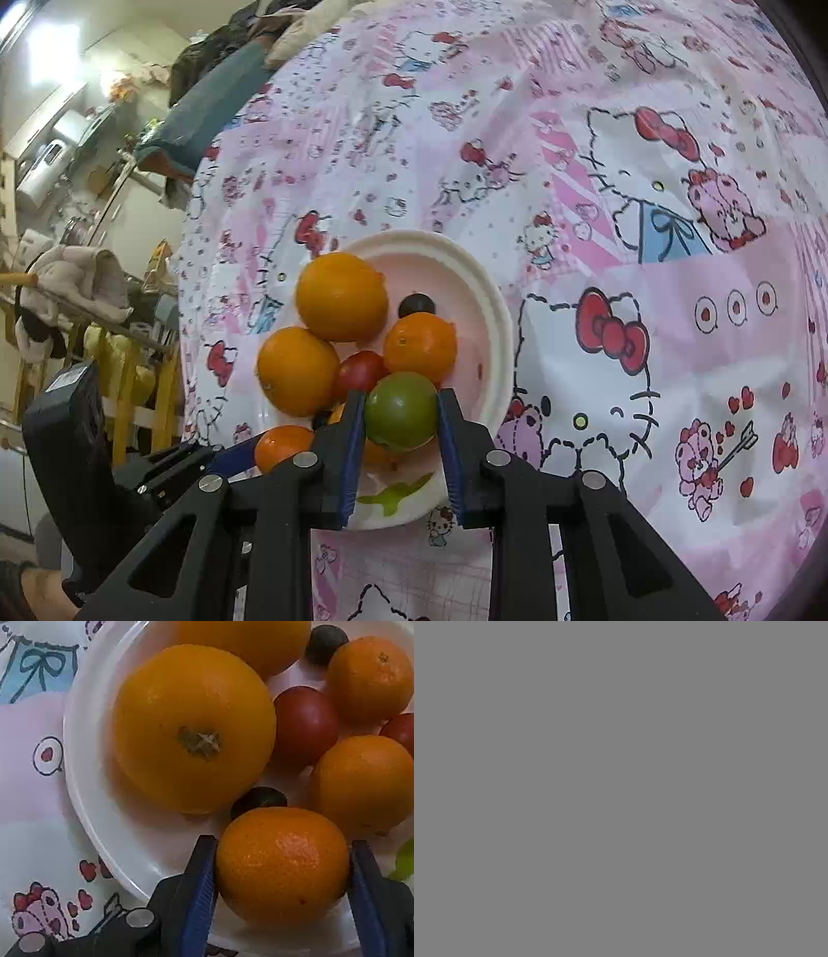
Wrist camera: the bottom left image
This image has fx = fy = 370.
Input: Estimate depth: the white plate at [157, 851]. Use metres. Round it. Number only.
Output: 0.14
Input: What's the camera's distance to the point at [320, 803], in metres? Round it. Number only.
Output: 0.13
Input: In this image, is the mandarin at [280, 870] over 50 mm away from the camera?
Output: yes
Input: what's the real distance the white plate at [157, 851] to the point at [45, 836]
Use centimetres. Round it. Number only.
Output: 5
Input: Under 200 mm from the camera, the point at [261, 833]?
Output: yes
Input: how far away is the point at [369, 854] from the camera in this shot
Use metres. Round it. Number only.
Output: 0.10
